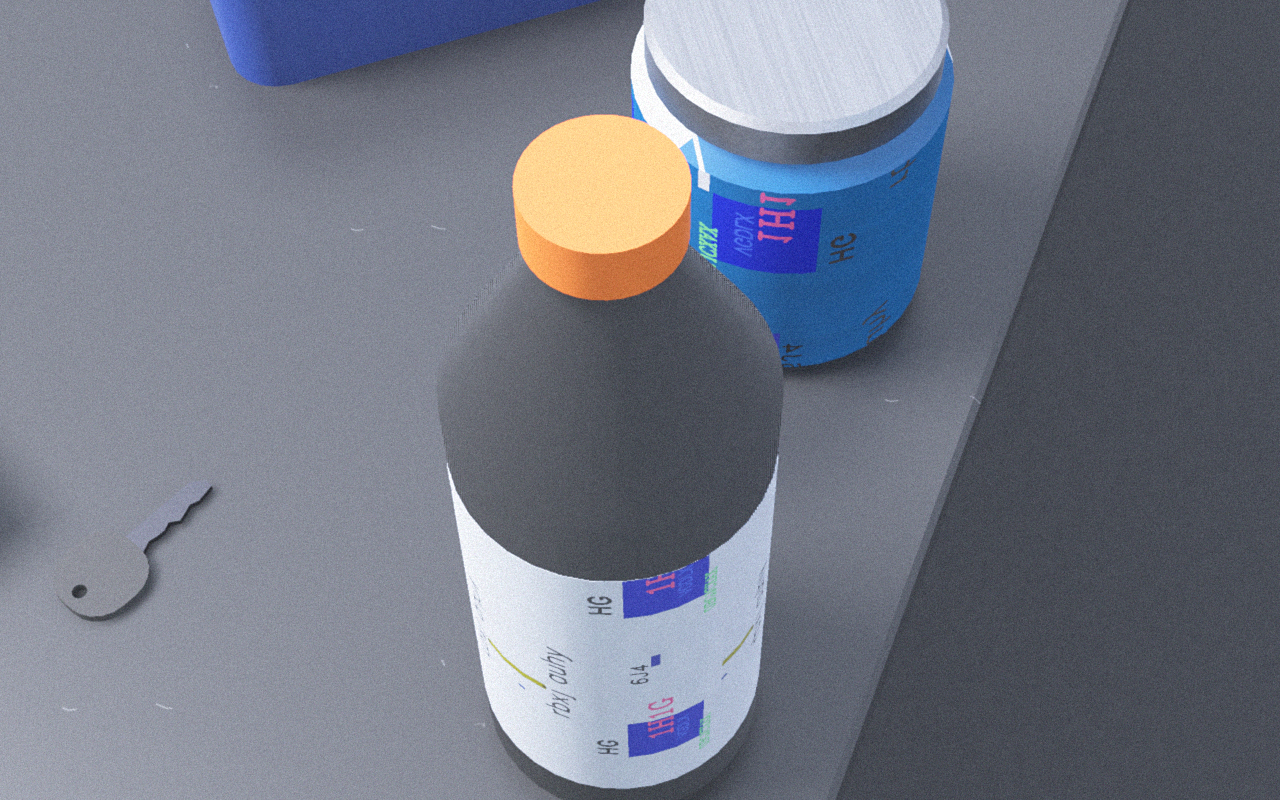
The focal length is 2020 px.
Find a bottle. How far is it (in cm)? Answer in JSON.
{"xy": [613, 474], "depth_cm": 36.5}
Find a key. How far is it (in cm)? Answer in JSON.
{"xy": [118, 561], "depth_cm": 52.1}
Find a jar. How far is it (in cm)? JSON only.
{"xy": [805, 151], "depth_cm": 47.8}
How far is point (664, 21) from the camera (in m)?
0.49
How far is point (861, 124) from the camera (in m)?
0.47
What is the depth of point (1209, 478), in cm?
123.3
